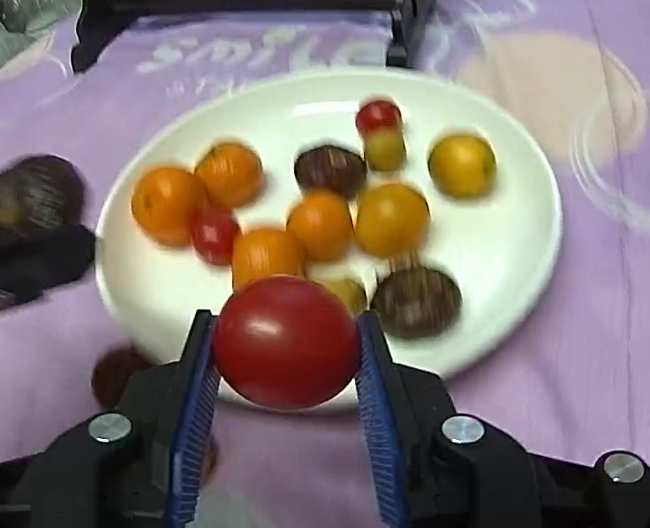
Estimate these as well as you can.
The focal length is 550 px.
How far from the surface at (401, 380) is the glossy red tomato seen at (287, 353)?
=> 2.4 centimetres
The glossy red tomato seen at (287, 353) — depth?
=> 10.7 centimetres
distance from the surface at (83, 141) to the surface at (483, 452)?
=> 41.8 centimetres
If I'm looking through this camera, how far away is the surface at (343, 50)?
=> 44.3 centimetres
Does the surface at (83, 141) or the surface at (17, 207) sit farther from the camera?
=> The surface at (83, 141)
